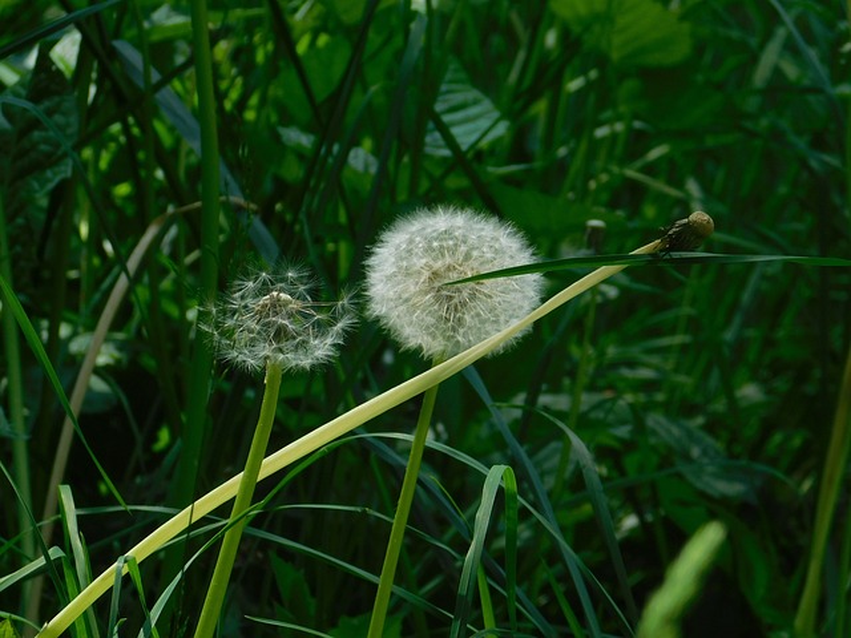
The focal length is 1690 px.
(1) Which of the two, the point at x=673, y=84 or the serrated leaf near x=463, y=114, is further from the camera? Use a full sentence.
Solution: As for the point at x=673, y=84 and the serrated leaf near x=463, y=114, the farther away is the point at x=673, y=84.
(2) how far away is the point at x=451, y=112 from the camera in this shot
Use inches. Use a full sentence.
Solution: Measured from the camera, the point at x=451, y=112 is 28.2 in away.
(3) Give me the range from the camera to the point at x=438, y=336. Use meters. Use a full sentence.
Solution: The point at x=438, y=336 has a depth from the camera of 0.452 m.
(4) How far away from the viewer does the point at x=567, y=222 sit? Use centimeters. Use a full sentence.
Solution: The point at x=567, y=222 lies at roughly 68.9 cm from the camera.
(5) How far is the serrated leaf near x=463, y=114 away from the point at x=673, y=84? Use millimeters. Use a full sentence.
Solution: Taking depth into account, the serrated leaf near x=463, y=114 and the point at x=673, y=84 are 193 mm apart.
